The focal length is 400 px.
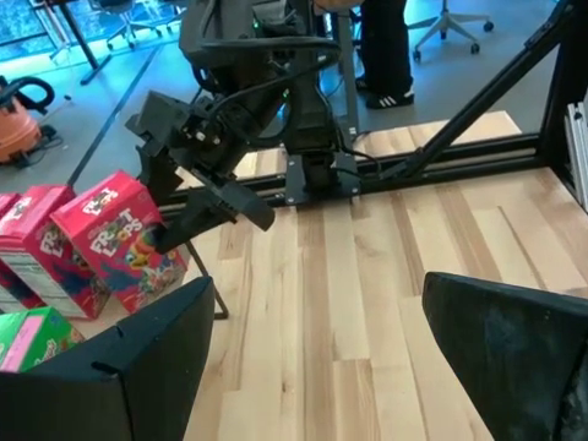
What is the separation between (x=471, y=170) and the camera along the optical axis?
0.67 m

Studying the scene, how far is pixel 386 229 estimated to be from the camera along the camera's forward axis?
0.62 metres

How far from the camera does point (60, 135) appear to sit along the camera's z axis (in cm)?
320.2

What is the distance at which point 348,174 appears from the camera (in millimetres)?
684

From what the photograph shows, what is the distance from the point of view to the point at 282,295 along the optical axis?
562 mm

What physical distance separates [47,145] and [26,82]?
22.50 inches

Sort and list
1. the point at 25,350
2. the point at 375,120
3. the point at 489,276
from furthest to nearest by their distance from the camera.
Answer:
the point at 375,120 → the point at 489,276 → the point at 25,350

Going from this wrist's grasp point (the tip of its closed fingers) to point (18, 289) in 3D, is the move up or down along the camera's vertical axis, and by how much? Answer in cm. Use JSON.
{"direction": "down", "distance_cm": 4.4}

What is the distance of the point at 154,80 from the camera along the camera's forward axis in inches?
141.64

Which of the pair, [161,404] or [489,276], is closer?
[161,404]

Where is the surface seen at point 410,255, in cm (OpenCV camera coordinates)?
(16.8, 5.0, 57.4)

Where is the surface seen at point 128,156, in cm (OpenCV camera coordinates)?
(-114.8, -44.4, 270.1)

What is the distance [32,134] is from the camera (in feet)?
9.87

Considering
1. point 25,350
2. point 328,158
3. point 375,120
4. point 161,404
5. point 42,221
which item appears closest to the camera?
point 161,404

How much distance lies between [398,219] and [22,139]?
329.5cm

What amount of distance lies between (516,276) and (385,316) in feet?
0.58

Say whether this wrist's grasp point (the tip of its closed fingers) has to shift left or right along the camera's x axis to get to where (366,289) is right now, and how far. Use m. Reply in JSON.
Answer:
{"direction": "right", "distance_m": 0.093}

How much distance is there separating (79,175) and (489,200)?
2.67 m

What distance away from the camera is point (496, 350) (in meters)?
0.08

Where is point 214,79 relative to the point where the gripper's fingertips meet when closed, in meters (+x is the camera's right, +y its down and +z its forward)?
(-0.074, -0.142, 0.229)

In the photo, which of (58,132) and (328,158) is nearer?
(328,158)

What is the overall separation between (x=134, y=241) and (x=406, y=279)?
0.36 metres

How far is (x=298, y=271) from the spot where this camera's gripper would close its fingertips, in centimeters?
48.6

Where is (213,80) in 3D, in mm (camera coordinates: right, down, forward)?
(-69, -121, 341)

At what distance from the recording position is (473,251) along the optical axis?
558 mm

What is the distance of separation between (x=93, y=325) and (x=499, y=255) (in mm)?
509

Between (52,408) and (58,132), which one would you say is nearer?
(52,408)
